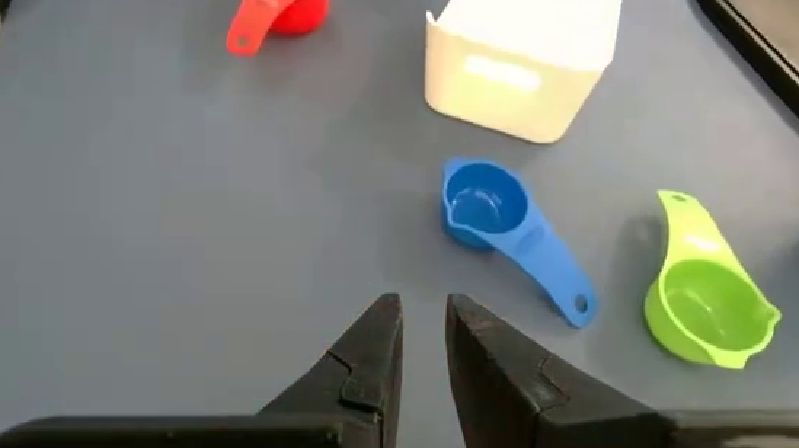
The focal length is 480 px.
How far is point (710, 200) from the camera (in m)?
0.371
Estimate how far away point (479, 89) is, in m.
0.365
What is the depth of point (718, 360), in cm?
26.1
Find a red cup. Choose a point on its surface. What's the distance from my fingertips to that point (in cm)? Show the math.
Where the fingertips would meet: pixel (435, 322), depth ≈ 10.9 cm
Red cup: pixel (285, 3), depth ≈ 41.6 cm
Forward = object depth − fingertip depth = 41.6 − 10.9 = 30.7 cm
Right of the fingertips ≈ -10.1 cm
Down from the fingertips ≈ -22.7 cm
Distance = √(forward² + right² + down²) = √(30.7² + (-10.1)² + (-22.7)²) = 39.5 cm
